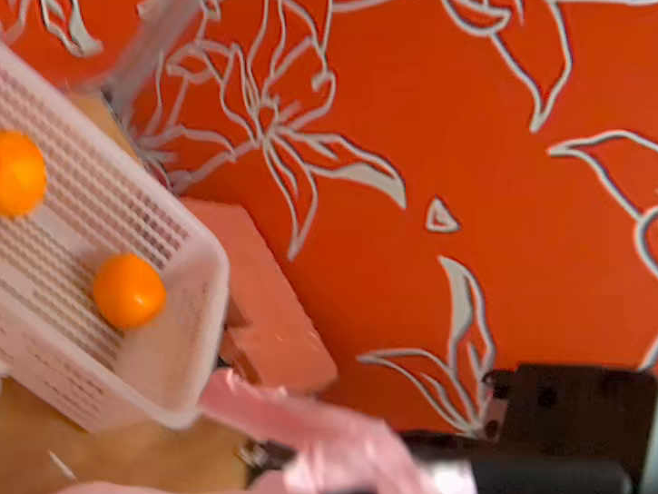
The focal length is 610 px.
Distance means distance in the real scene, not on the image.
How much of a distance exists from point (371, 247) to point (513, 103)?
21.4cm

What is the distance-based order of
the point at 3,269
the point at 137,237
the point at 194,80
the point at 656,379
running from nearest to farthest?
1. the point at 656,379
2. the point at 3,269
3. the point at 137,237
4. the point at 194,80

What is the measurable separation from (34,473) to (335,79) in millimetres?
590

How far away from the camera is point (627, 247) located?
0.751m

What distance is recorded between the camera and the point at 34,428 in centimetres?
45.4

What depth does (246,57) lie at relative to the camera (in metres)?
0.874

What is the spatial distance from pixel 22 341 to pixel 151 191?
24.5cm

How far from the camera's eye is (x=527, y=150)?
2.536ft

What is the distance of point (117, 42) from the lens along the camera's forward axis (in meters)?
0.871

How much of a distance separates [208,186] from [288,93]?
0.558ft

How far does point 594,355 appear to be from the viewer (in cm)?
77.2

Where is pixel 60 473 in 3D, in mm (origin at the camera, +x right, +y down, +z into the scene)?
(-217, 172, 448)

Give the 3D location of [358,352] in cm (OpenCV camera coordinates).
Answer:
(3.3, 13.7, 86.4)

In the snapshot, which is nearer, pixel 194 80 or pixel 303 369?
pixel 303 369

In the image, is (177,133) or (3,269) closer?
(3,269)

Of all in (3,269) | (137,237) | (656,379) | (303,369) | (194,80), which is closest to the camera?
(656,379)

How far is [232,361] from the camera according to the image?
2.196ft

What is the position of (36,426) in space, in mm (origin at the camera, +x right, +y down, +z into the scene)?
(-241, 138, 455)

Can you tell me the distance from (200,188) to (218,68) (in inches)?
6.27

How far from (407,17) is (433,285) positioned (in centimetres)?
29.8

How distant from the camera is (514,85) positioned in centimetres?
77.0

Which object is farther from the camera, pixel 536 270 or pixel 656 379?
pixel 536 270

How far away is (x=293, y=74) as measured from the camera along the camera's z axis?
0.854 meters
